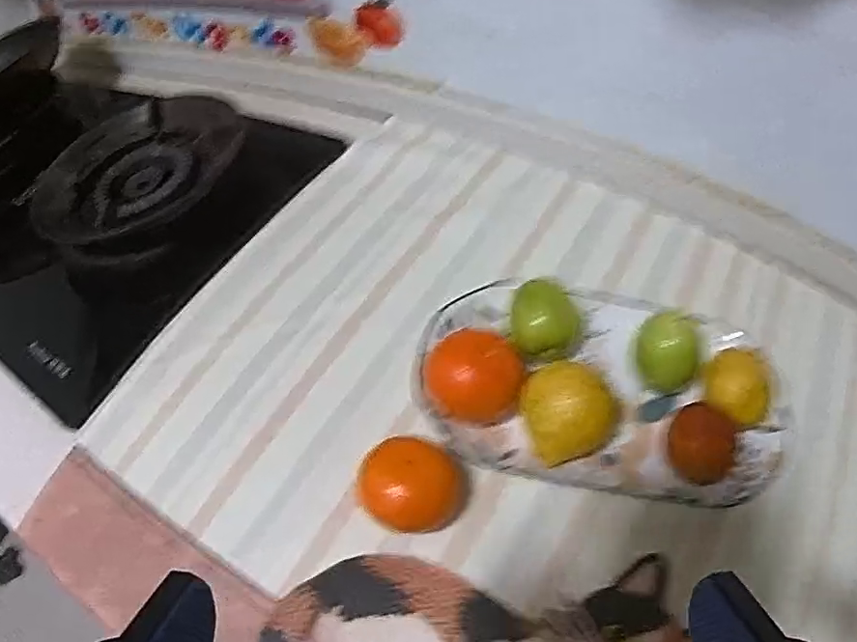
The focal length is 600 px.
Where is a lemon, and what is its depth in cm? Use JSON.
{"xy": [570, 412], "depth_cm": 35.0}
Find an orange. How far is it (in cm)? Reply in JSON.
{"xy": [409, 482], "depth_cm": 34.2}
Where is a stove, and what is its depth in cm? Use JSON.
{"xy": [66, 234], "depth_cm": 46.8}
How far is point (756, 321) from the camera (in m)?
0.460
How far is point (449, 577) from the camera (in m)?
0.359
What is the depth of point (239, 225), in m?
0.511
